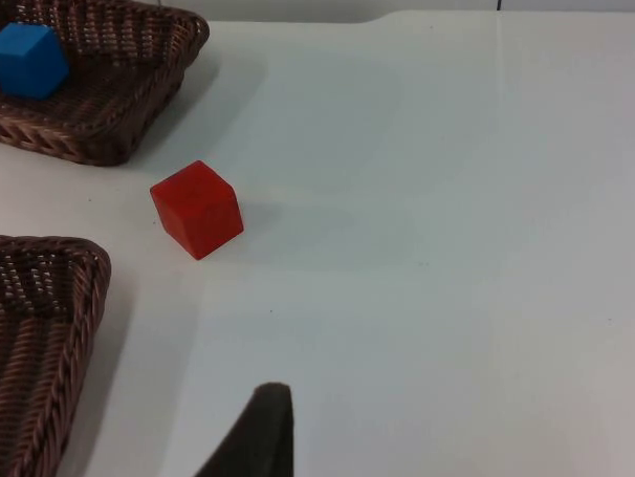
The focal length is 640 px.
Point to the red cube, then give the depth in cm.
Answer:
(198, 210), 48.2 cm

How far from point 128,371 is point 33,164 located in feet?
0.858

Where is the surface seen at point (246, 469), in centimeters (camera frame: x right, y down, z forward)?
(-0.9, 3.0, 8.2)

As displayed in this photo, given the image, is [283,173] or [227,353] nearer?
[227,353]

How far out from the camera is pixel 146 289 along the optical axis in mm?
493

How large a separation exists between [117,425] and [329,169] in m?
0.277

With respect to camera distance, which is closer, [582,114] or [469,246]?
[469,246]

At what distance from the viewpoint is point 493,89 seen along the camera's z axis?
0.631 m

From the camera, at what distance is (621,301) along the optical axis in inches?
17.95

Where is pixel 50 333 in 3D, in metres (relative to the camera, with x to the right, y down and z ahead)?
(-0.189, 0.068, 0.455)

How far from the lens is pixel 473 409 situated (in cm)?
40.9

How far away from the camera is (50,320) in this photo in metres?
0.463

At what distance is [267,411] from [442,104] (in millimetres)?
560

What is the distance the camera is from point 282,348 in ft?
1.472

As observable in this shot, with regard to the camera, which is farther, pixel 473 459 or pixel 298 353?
pixel 298 353

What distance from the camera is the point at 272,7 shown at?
0.762m

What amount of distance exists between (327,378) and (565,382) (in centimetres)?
15.5

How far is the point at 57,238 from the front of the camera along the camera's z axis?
0.448 meters
